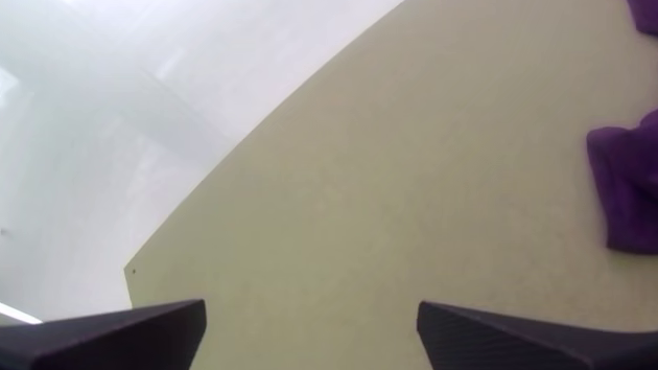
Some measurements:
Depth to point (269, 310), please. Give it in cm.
About 33.8 cm
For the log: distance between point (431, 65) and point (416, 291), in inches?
About 10.2 in
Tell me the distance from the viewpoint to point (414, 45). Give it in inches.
About 16.8 in
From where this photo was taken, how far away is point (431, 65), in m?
About 0.396 m
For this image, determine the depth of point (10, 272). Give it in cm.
About 47.7 cm
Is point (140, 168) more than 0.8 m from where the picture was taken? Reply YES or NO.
NO
